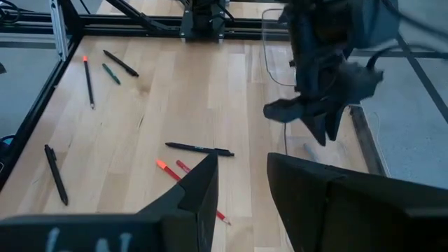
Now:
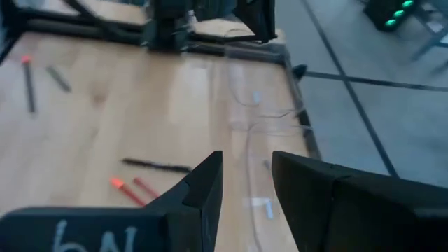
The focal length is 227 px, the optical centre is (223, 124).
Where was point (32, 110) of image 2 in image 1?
[91, 102]
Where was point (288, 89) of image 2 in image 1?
hidden
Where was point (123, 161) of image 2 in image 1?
[167, 145]
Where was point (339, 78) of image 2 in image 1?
[401, 54]
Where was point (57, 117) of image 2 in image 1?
[110, 108]
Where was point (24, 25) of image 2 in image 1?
[82, 31]
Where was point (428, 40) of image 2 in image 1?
out of view
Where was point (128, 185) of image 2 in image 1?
[171, 167]
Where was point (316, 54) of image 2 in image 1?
hidden
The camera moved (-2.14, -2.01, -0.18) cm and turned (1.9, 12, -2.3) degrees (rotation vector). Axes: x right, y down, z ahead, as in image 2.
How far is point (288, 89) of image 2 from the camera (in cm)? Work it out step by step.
Same point in image 1: hidden, so can't triangulate
Depth ≈ 66.3 cm
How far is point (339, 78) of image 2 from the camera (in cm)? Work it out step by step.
Same point in image 1: (401, 54)
Lens distortion: small
With the camera's turn undone = (401, 54) rotated by (-1.9, -12, 2.3) degrees = (335, 76)
Shift in x = 335 - 339 = -4 px, too small to triangulate
Depth ≈ 227.1 cm
